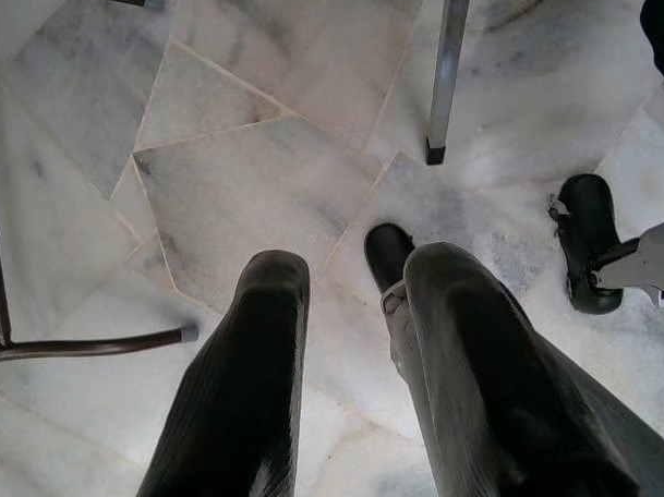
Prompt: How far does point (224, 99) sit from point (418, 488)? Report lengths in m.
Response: 0.643 meters

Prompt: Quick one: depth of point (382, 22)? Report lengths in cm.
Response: 59.0 centimeters

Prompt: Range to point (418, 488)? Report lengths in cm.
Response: 67.4 centimeters

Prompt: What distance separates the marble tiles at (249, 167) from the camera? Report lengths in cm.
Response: 62.6 centimeters

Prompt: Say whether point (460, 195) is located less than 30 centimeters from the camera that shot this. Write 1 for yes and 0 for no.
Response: 0

